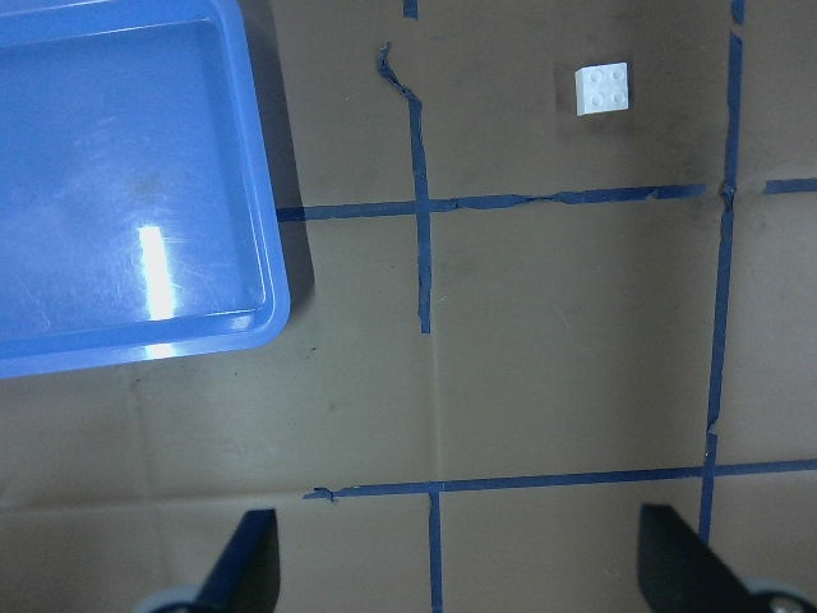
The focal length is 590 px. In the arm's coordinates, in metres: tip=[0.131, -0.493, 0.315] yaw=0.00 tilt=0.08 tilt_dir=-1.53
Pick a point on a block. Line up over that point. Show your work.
Block: at (603, 92)
Spot straight below the gripper: (425, 312)
Gap right in the image ~ 0.129 m
Gap up in the image ~ 0.163 m
Image right, in the arm's axes = (cos(yaw), sin(yaw)) = (cos(0.00), sin(0.00)) = (1.000, 0.000)
Image up, in the arm's axes = (-sin(yaw), cos(yaw)) = (0.000, 1.000)
Move = gap right * image right + gap up * image up = 0.129 * (1.000, 0.000) + 0.163 * (0.000, 1.000) = (0.129, 0.163) m
Target = tip + move = (0.131, -0.493) + (0.129, 0.163) = (0.260, -0.330) m
Length of the move = sqrt(0.129**2 + 0.163**2) = 0.208 m
Lined up before the move (within 0.02 m)? 0.208 >= 0.02, so no
